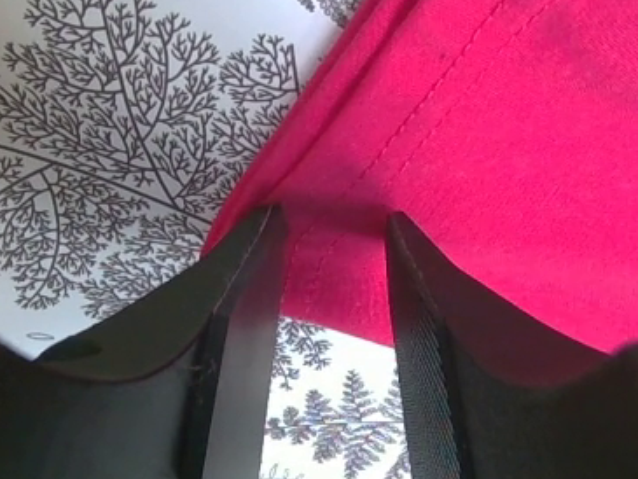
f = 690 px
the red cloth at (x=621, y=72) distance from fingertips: 0.069 m
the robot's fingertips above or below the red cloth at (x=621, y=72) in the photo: below
